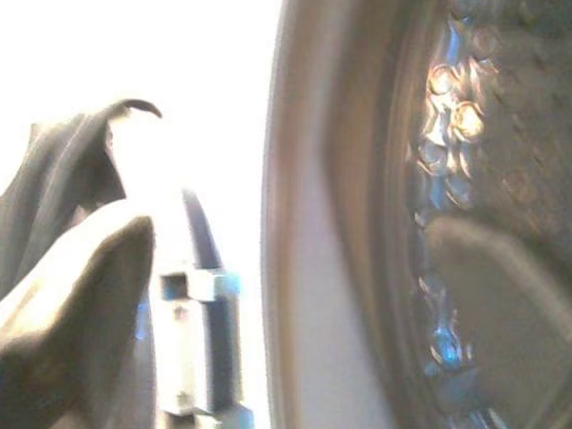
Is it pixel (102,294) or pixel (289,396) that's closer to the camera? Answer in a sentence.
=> Pixel (102,294) is closer.
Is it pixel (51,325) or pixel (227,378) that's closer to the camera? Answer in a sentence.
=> Pixel (51,325) is closer.
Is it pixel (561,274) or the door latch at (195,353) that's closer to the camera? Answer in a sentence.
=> Pixel (561,274) is closer.
